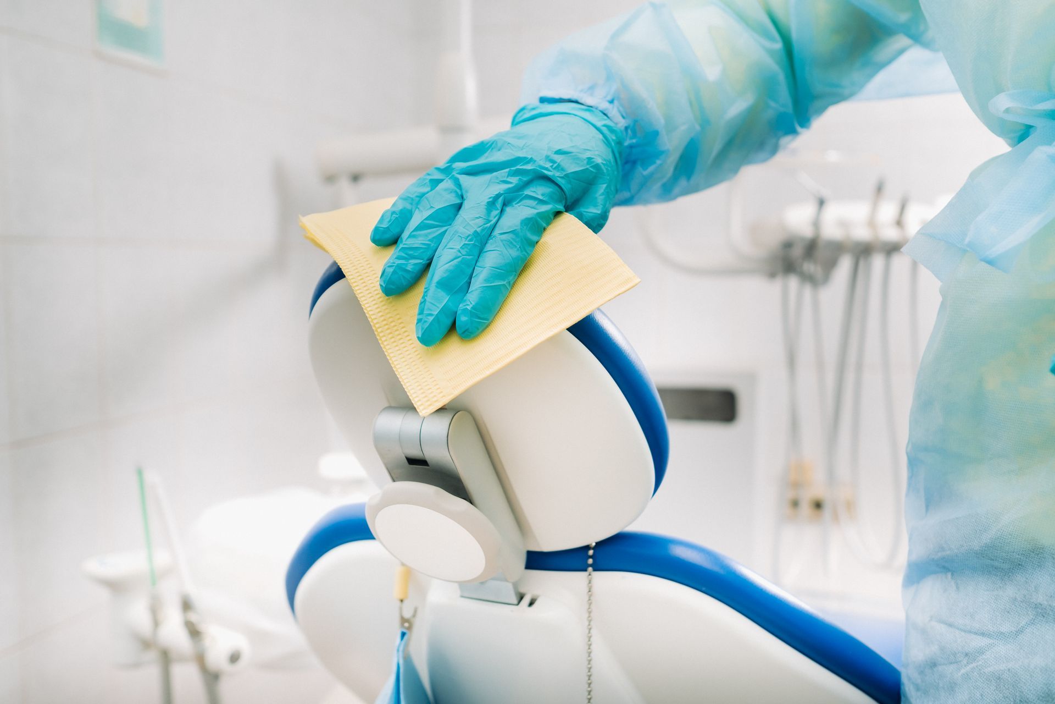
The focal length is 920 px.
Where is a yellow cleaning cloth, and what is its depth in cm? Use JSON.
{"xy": [516, 325], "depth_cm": 54.0}
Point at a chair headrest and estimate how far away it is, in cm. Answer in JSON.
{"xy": [521, 419], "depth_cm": 57.3}
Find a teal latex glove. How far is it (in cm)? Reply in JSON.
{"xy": [495, 212], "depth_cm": 60.6}
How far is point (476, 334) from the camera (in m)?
0.548
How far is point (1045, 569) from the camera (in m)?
0.528
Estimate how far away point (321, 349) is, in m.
0.630
